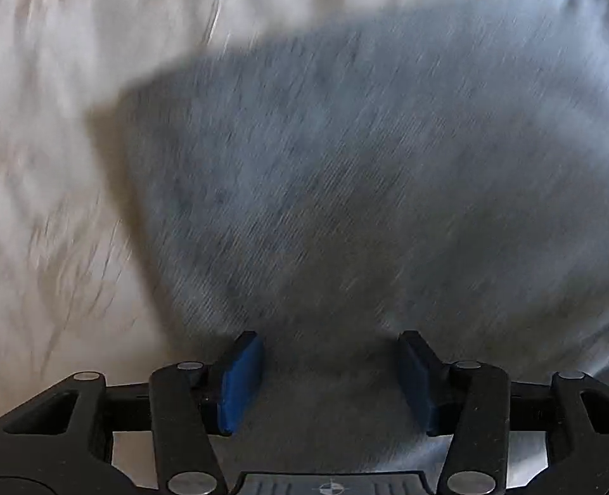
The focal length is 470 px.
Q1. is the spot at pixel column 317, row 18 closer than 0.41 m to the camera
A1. Yes.

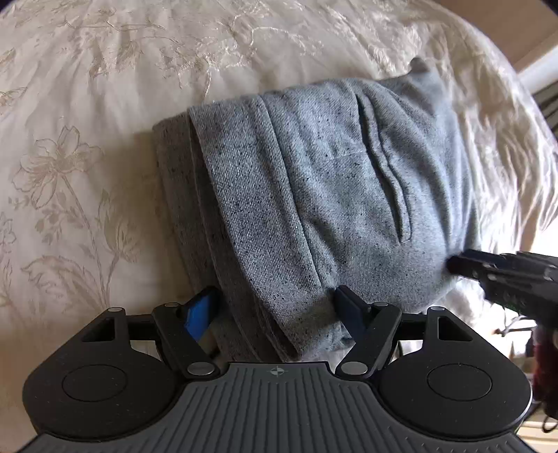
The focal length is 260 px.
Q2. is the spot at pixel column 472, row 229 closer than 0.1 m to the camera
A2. No.

